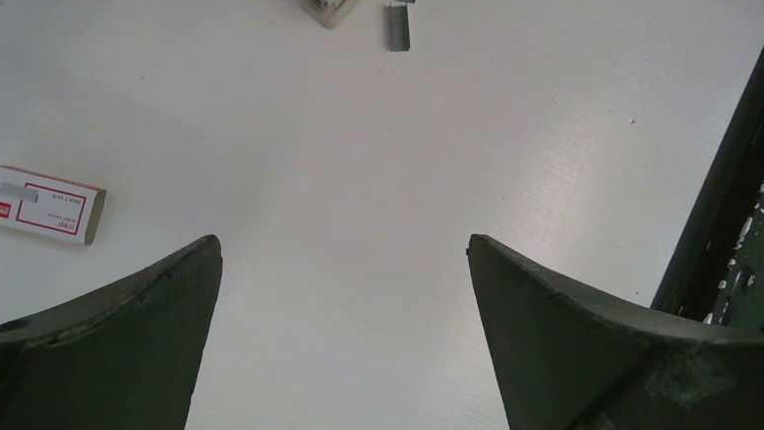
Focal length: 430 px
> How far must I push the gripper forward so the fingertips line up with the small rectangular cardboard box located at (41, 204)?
9.7 cm
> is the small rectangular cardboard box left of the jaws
yes
